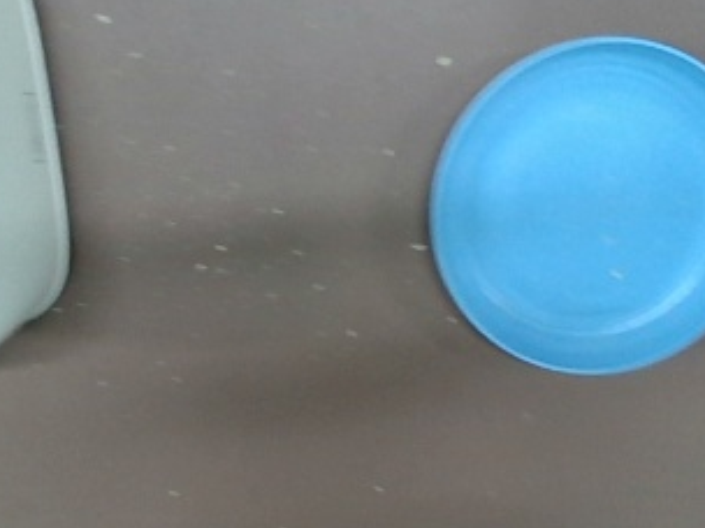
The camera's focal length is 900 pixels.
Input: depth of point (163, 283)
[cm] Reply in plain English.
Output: Point (163, 283) sits about 55 cm away.
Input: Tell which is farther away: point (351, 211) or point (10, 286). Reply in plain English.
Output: Point (351, 211) is deeper.
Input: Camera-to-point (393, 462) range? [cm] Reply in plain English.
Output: Looks like 58 cm.
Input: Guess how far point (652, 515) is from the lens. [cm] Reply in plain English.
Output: Roughly 60 cm from the viewpoint.
